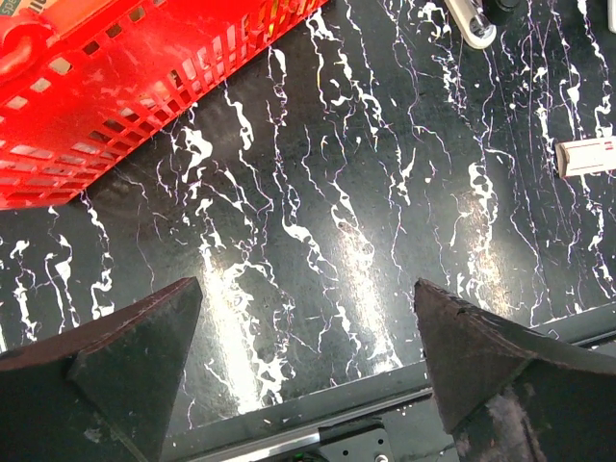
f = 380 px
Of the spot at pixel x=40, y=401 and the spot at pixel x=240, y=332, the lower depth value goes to the spot at pixel x=40, y=401.
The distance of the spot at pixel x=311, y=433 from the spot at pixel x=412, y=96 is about 39.3 centimeters.
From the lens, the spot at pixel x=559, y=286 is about 44.0 centimeters away.
